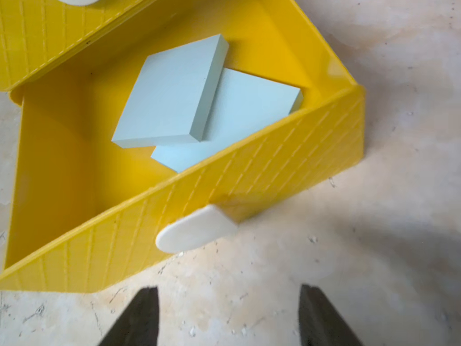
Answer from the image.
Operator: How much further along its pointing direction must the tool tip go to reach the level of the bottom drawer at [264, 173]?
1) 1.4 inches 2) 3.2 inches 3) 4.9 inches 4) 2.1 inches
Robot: 4
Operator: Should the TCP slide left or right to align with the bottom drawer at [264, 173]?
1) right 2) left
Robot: 1
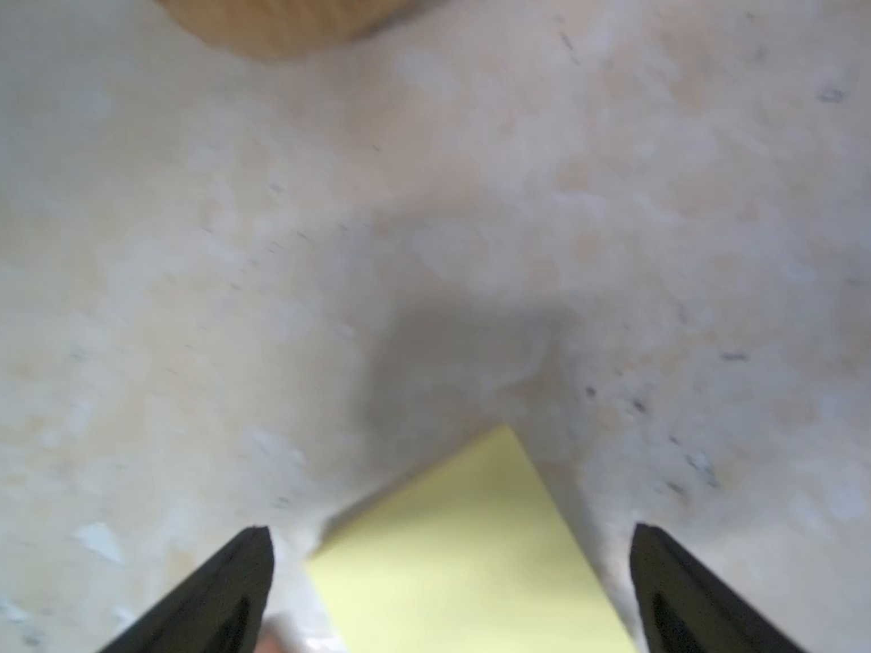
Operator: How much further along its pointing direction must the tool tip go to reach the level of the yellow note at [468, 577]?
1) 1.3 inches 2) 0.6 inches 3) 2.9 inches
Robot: 2
